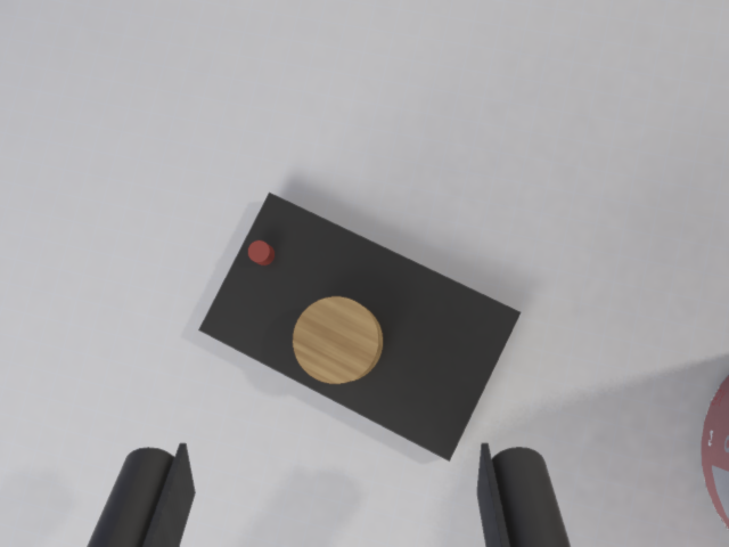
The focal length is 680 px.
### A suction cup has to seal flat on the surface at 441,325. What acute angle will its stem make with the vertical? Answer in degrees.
0°

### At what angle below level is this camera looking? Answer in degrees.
80°

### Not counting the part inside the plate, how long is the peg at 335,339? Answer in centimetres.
1.5 cm

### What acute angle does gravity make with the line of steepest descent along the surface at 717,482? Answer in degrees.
0°

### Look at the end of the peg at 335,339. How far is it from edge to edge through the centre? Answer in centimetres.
2.5 cm

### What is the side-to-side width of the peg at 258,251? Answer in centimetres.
0.7 cm

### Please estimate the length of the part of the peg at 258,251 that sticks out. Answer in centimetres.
0.7 cm

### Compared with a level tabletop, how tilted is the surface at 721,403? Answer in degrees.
90°

